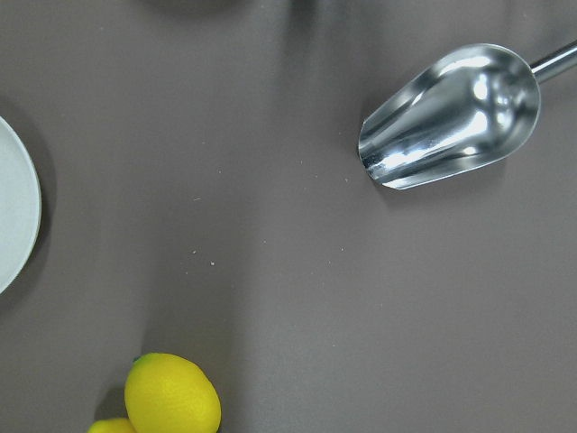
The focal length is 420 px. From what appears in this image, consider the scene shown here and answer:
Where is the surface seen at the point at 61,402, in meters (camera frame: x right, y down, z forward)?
(-0.206, 0.170, 0.375)

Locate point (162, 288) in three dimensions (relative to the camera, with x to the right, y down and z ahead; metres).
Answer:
(-0.115, 0.066, 0.378)

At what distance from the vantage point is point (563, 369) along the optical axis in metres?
0.379

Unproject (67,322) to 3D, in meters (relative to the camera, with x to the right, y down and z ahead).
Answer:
(-0.201, 0.097, 0.376)

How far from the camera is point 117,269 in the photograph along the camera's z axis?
377mm

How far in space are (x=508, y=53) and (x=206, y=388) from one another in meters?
0.366

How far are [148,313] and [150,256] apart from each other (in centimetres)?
5.1

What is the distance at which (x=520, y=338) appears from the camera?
379 mm

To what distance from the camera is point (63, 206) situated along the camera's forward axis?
0.378 metres

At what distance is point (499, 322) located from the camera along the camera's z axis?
378 mm

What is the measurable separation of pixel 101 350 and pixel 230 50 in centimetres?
29.6

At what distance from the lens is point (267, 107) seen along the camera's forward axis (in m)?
0.380

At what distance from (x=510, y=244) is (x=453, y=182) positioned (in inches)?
3.00

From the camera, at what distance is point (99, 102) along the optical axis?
379 mm

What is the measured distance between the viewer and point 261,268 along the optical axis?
14.89 inches

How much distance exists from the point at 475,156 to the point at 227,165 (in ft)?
0.706

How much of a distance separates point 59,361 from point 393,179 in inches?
13.42

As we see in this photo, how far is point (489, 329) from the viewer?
0.378 metres
